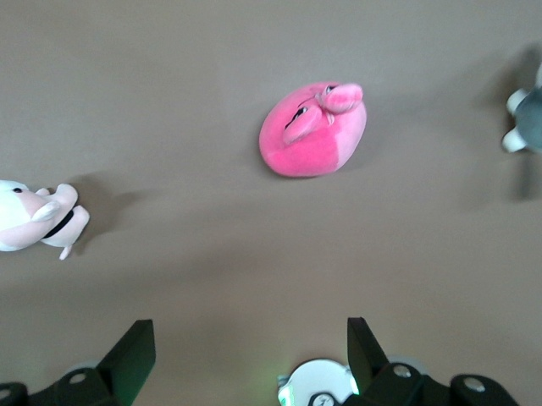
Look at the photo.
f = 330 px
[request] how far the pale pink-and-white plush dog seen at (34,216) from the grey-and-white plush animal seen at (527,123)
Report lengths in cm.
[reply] It comes to 85.2 cm.
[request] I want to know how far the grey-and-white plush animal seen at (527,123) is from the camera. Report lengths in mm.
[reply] Close to 577 mm.
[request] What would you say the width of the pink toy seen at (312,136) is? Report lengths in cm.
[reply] roughly 17.3 cm
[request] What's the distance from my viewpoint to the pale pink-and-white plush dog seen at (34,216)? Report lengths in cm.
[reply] 52.0 cm.
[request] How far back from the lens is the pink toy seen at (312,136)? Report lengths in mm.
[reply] I'd say 497 mm.
